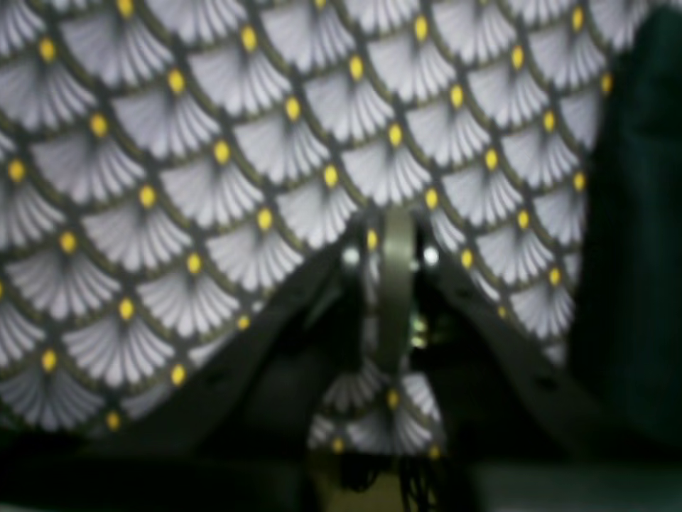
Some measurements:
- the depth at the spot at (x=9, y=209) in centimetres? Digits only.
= 13.3
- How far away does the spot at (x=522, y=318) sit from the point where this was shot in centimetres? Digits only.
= 14.7
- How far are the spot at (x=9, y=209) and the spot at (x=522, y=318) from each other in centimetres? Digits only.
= 18.3
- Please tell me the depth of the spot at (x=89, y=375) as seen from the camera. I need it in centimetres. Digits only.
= 13.8
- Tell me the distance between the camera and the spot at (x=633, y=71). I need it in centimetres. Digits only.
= 13.0
